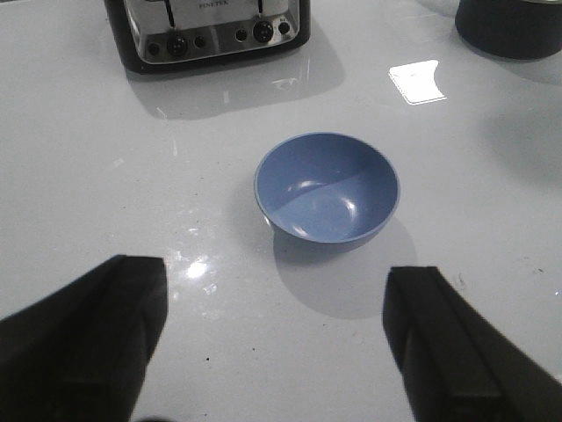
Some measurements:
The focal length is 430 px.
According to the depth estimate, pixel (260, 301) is 38.2cm from the camera.
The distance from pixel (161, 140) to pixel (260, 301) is 24.3cm.
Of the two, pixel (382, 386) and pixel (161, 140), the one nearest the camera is pixel (382, 386).
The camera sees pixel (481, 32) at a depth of 61.0cm.
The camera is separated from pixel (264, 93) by 56.8cm.
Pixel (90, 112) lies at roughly 55.1cm from the camera.
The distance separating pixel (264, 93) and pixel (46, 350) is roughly 51.9cm.
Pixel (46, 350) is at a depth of 7.3cm.
